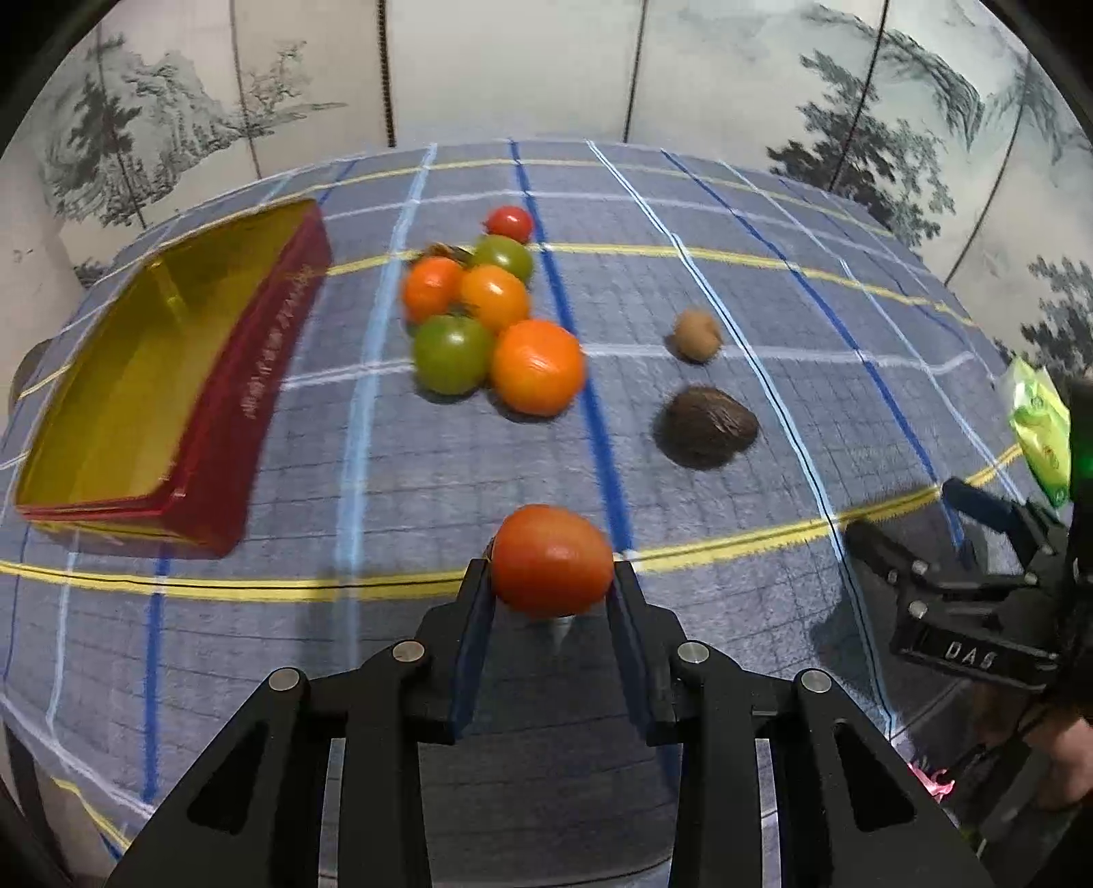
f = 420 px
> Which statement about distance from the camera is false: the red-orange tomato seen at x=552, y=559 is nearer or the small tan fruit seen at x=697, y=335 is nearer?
The small tan fruit is nearer
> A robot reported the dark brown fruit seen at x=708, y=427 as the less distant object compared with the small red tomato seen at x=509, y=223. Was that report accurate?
Yes
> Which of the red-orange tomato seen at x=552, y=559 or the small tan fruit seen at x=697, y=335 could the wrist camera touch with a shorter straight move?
The red-orange tomato
